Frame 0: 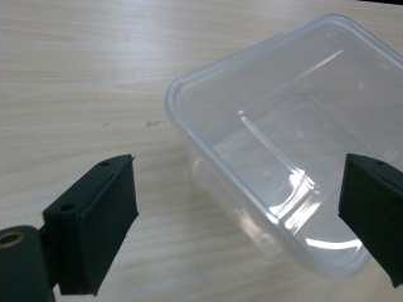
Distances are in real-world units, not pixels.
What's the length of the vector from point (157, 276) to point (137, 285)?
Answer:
About 1.1 centimetres.
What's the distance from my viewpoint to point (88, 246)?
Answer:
Its depth is about 7.0 centimetres.
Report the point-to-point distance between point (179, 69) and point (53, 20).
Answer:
About 12.0 centimetres apart.
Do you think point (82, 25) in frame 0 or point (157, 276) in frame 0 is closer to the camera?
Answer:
I'd say point (157, 276) in frame 0.
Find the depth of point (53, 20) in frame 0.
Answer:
Approximately 24.8 centimetres.
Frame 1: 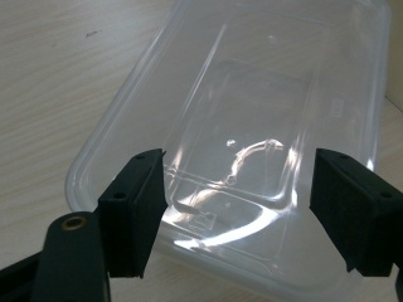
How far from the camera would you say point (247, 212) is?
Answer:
About 17.0 centimetres from the camera.
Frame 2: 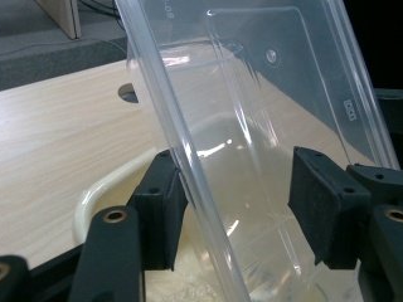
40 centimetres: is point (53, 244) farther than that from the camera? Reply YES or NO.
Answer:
NO
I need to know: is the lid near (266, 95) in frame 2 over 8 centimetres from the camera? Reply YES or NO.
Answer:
YES
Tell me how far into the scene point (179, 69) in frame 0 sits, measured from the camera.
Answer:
It's 24.2 centimetres away.
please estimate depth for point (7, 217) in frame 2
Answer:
The depth is 29.2 centimetres.
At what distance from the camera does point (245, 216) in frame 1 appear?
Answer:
About 16.9 centimetres from the camera.
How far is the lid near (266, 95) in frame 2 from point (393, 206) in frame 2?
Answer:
Looks like 12.6 centimetres.
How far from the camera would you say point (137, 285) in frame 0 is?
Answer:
Estimated at 14.9 centimetres.
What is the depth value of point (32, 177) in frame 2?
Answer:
32.4 centimetres, roughly.
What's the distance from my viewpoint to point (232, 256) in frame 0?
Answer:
Looks like 16.4 centimetres.
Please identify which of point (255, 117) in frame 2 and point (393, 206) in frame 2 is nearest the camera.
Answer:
Point (393, 206) in frame 2, by the look of it.
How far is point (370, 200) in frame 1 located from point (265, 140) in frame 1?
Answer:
Estimated: 12.6 centimetres.
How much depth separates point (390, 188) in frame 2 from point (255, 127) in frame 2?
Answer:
9.6 centimetres behind.
